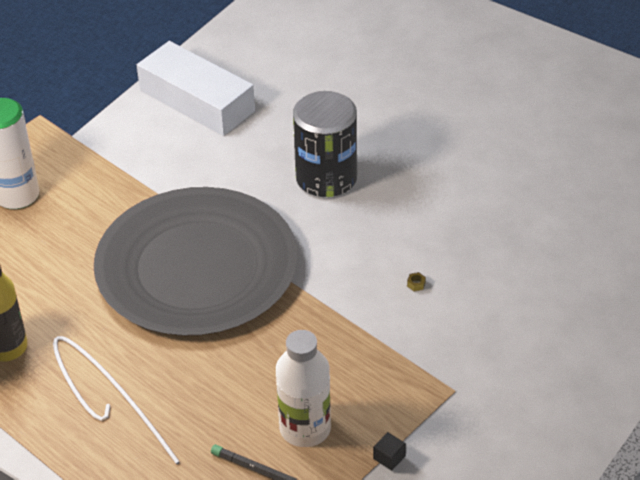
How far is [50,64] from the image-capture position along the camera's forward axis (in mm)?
3010

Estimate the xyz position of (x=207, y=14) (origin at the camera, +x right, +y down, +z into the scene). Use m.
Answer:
(-0.229, -0.460, 3.113)

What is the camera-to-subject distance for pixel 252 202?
1783mm

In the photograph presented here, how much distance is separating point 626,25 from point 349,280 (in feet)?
5.05

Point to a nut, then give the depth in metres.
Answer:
[416,278], 1.712 metres

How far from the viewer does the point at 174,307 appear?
168.5 cm

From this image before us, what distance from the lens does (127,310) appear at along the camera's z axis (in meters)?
1.67

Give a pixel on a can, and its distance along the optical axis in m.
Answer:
[325,143], 1.743 m

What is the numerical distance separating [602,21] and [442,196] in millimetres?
1387

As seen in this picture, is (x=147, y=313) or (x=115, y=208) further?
(x=115, y=208)

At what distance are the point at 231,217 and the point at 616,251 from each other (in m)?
0.44

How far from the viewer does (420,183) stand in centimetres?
182.5

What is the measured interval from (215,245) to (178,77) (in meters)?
0.26

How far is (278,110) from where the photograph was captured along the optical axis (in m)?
1.92

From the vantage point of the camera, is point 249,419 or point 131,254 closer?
point 249,419

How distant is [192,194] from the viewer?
5.892 feet

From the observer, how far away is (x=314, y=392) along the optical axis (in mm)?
1495

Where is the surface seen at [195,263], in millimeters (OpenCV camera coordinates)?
(-141, 27, 1732)
